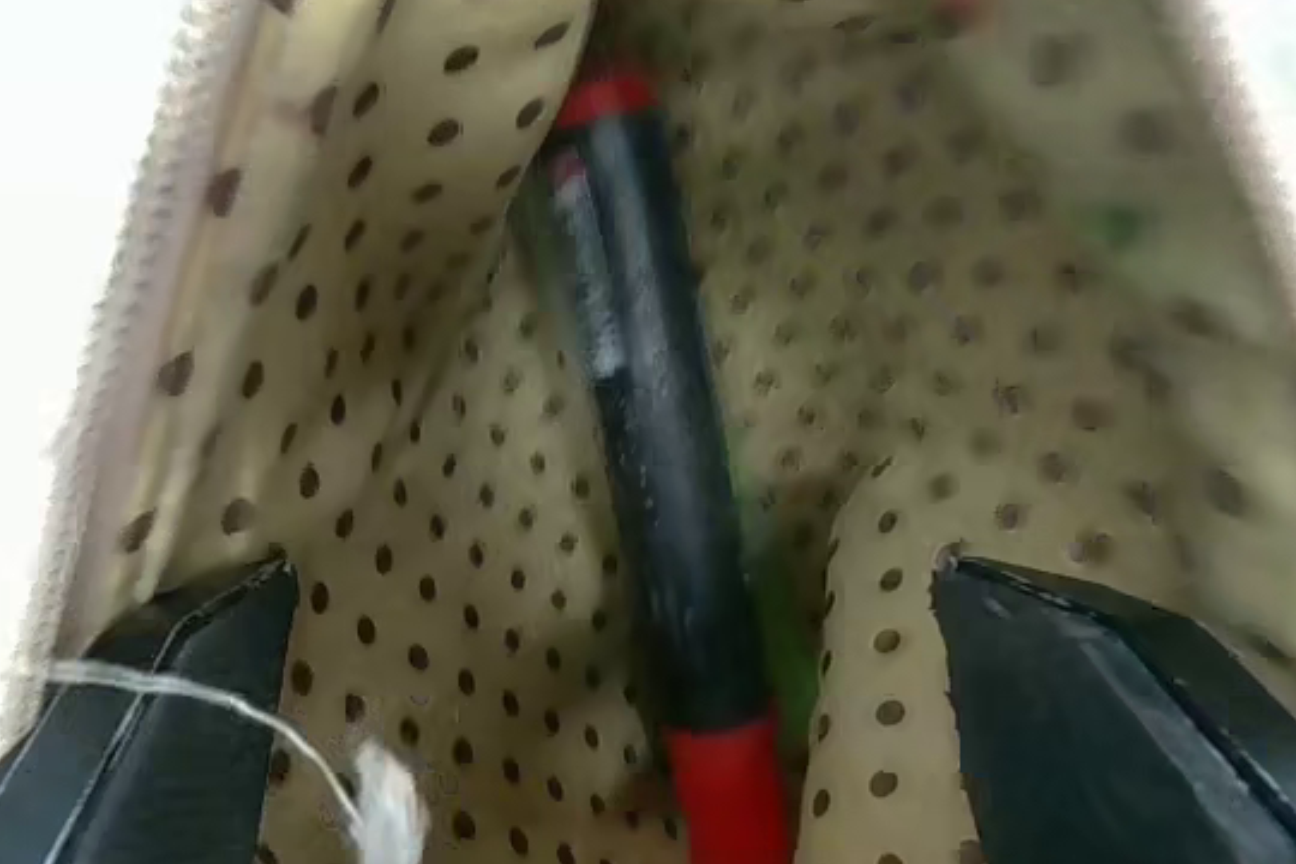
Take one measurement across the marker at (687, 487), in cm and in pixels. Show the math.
True span ~ 1.9 cm
Opposite edges: (615, 502), (730, 479)
Span in pixels = sqrt((730 - 615)**2 + (502 - 479)**2) = 117 px
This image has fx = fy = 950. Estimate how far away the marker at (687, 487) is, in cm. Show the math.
Distance from the camera = focal length * true span / span in pixels = 950 * 1.9 / 117 = 15.4 cm
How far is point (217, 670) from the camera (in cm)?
7.6
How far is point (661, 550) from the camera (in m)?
0.15
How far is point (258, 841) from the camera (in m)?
0.09
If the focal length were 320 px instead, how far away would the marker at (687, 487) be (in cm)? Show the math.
Distance from the camera = focal length * true span / span in pixels = 320 * 1.9 / 117 = 5.2 cm
